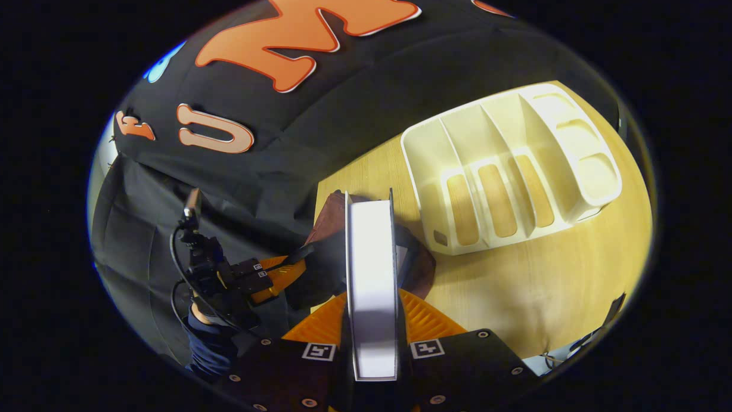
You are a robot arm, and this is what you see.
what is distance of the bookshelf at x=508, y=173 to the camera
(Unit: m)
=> About 0.318 m.
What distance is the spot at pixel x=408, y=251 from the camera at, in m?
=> About 0.394 m.
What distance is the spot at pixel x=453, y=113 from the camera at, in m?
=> About 0.264 m.
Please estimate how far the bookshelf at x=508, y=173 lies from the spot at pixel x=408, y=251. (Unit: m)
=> About 0.290 m.
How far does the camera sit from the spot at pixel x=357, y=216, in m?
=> About 0.136 m.
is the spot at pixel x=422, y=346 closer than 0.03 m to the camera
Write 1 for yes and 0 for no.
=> 0
